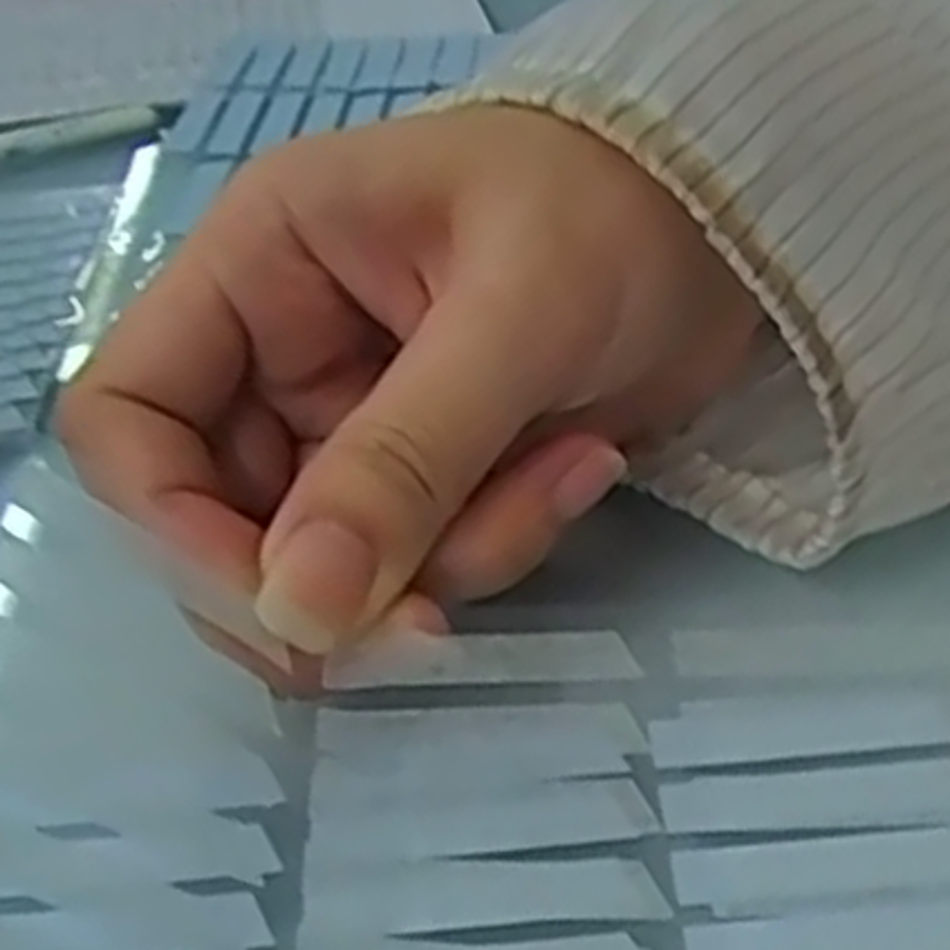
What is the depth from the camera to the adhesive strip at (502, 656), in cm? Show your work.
Edge pixels: (323, 664), (632, 654)
Actual size across the view ≈ 4.1 cm
Apparent size = sqrt((632 - 323)^2 + (664 - 654)^2) = 309 px
Focal length ≈ 1520 px
Depth = focal length * actual size / apparent size = 1520 * 4.1 / 309 = 20.2 cm
